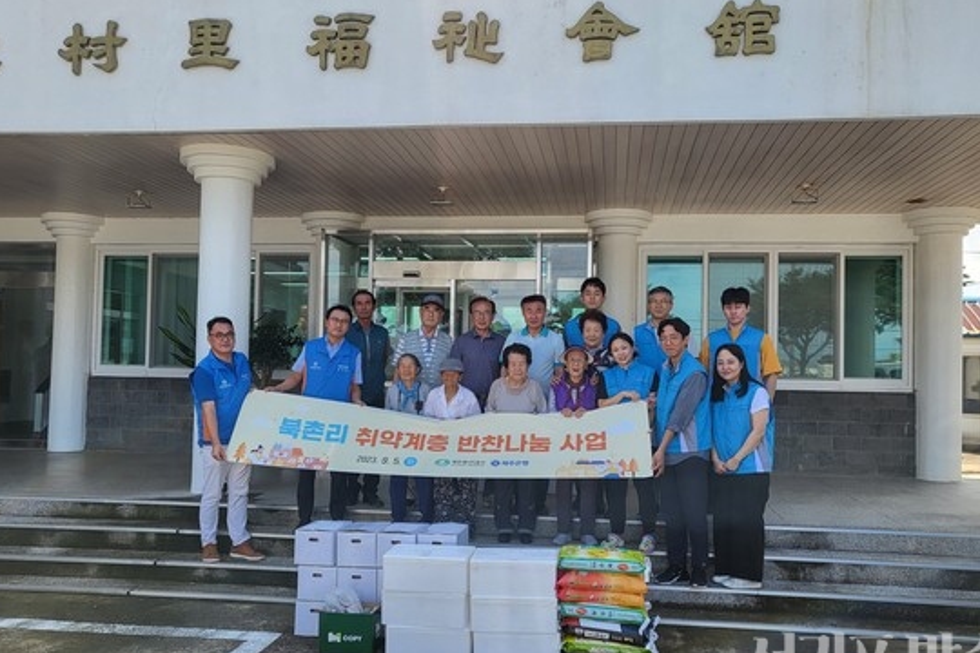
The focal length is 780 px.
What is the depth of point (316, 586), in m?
4.602
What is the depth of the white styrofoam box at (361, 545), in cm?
458.2
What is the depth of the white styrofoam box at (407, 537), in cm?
456.6
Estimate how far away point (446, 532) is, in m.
4.621
